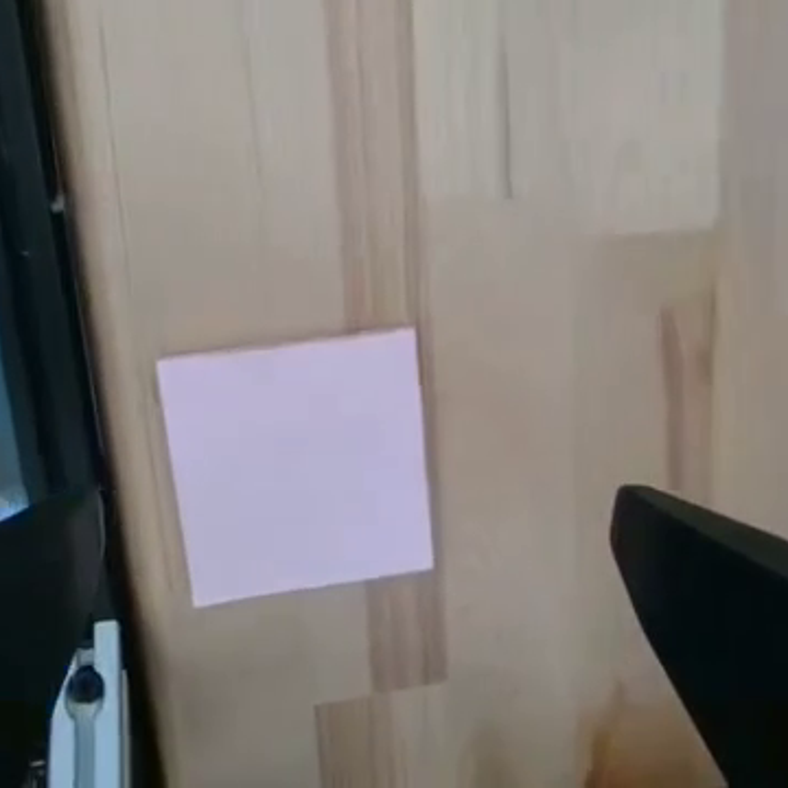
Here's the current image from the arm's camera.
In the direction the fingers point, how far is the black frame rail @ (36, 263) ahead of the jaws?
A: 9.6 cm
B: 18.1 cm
A
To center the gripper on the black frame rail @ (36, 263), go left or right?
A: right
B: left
B
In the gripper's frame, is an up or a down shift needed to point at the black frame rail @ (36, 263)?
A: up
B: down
A
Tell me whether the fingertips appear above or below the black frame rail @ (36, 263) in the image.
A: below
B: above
A
